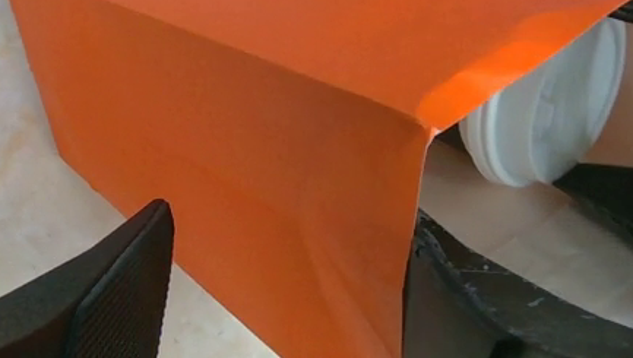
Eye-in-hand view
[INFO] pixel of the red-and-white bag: can't see any red-and-white bag
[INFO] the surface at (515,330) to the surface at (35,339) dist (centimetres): 5.4
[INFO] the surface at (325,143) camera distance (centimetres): 13.6
